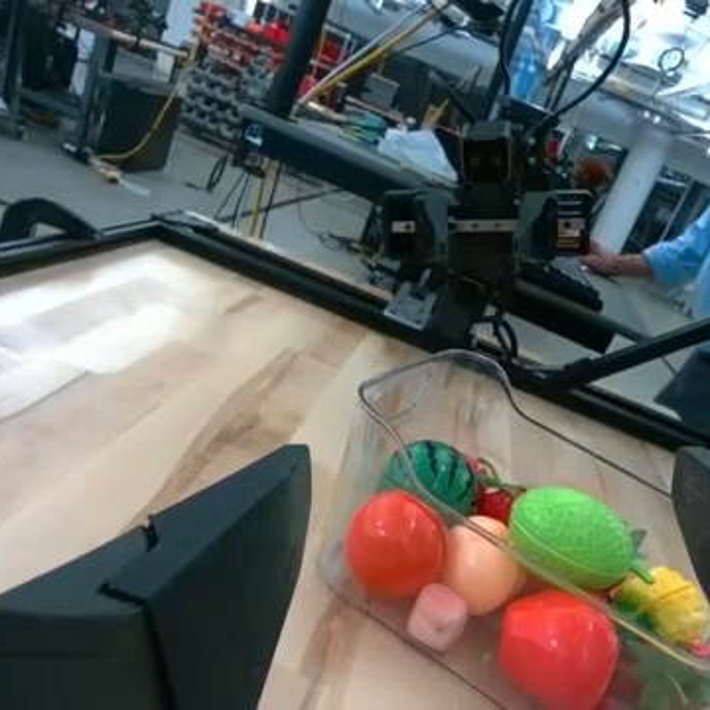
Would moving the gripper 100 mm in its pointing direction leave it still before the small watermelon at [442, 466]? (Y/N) Y.
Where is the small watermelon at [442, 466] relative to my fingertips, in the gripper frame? Left: 8 mm, down: 109 mm, forward: 198 mm.
